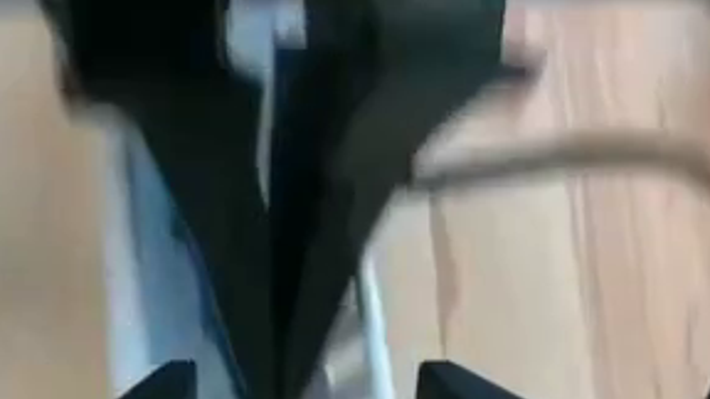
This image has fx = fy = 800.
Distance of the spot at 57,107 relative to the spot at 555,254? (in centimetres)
14.1 cm
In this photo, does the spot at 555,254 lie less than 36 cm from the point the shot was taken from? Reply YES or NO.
YES
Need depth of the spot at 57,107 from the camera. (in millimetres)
199 mm
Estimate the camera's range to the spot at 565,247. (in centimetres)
23.7 cm
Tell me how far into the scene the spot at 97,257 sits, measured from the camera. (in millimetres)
186 mm
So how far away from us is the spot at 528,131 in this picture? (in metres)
0.250 m
